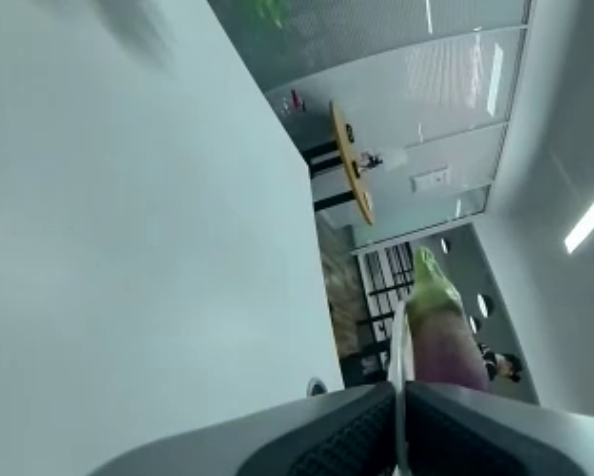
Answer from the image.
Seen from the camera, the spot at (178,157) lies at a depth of 0.26m.
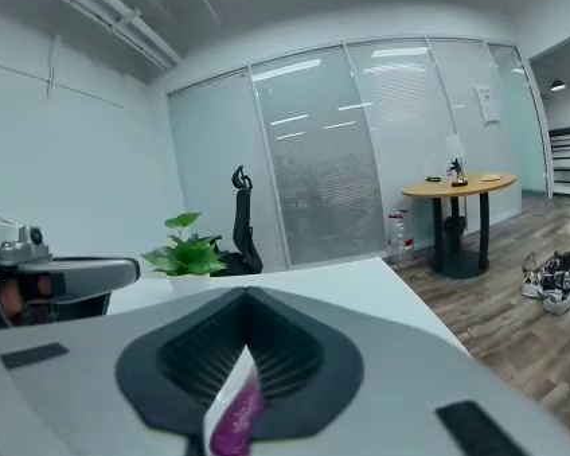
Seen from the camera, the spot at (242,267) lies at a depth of 1.51m.
